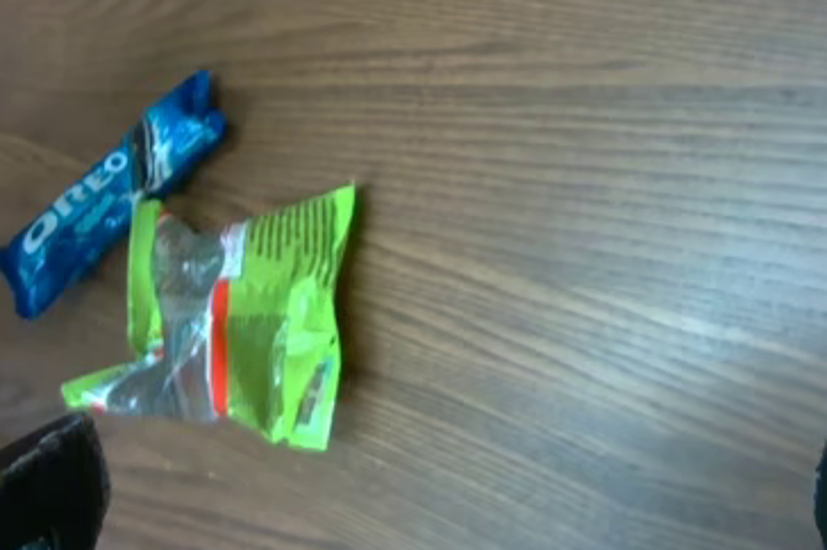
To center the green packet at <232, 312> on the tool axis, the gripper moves 0.115 m to the left and 0.142 m down.
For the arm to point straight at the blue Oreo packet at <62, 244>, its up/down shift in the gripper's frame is 0.154 m down.
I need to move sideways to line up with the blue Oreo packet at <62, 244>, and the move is 0.250 m to the left.
